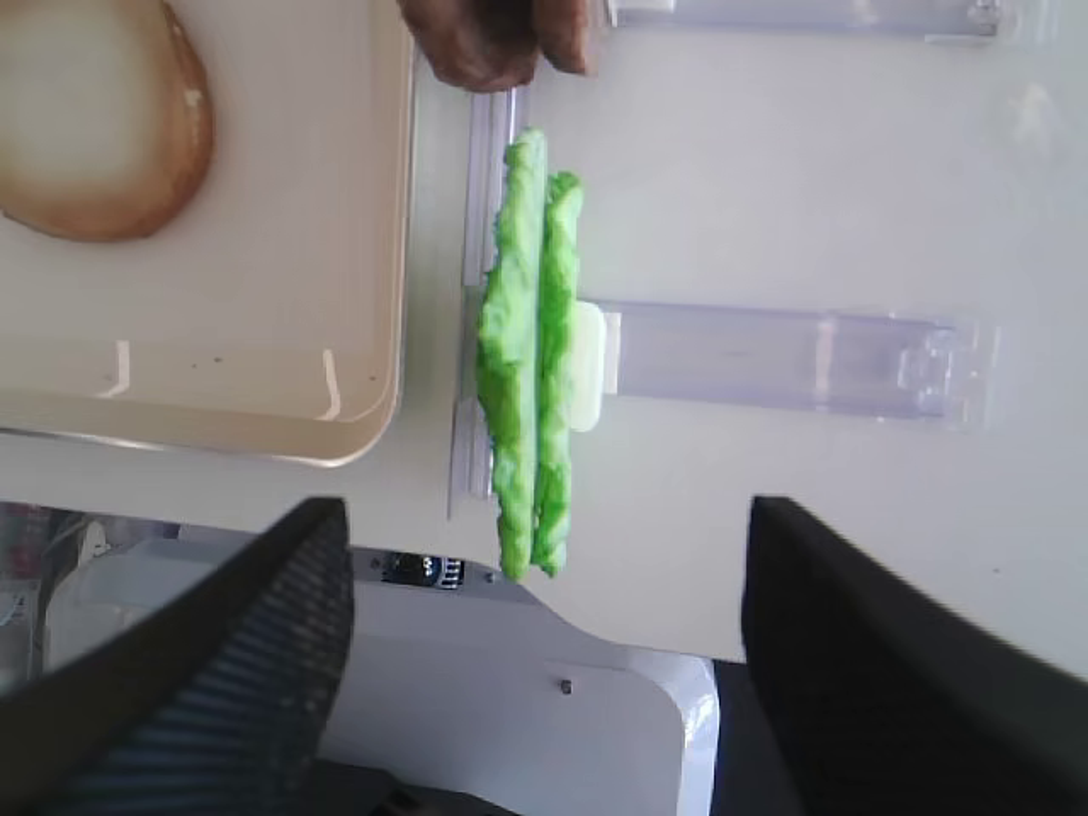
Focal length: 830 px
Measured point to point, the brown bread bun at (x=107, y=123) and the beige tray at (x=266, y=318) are 8 cm apart.
